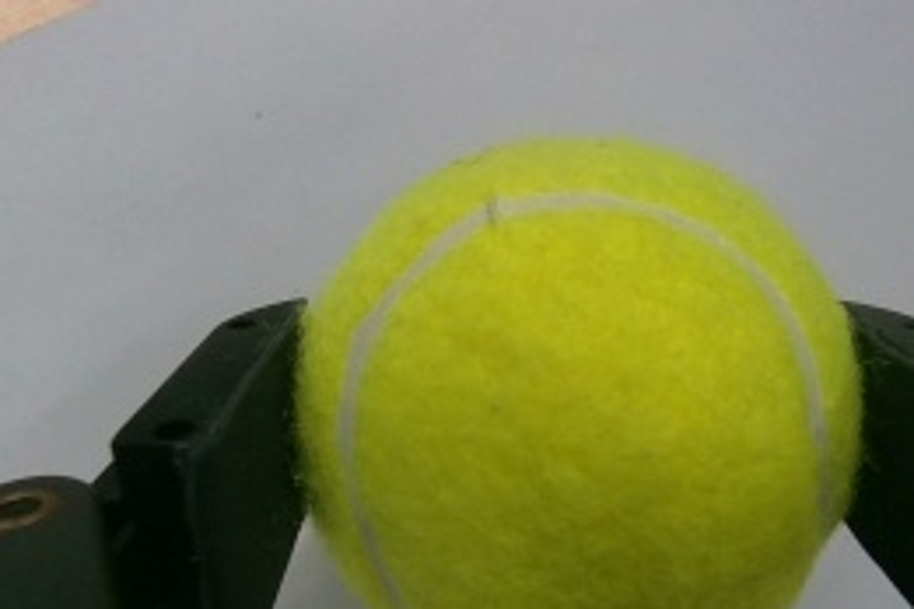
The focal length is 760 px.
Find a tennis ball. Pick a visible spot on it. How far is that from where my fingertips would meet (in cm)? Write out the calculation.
Where the fingertips would meet: at (551, 387), depth ≈ 10.8 cm
Tennis ball: at (576, 376), depth ≈ 7.8 cm
Ahead = object depth - fingertip depth = 7.8 - 10.8 = -3.0 cm
Right of the fingertips ≈ 0.1 cm
Down from the fingertips ≈ 0.0 cm
Total distance = √(ahead² + right² + down²) = √((-3.0)² + 0.1² + 0.0²) = 3.0 cm
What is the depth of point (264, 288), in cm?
15.6
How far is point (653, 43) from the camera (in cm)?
19.3
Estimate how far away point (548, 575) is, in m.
0.08
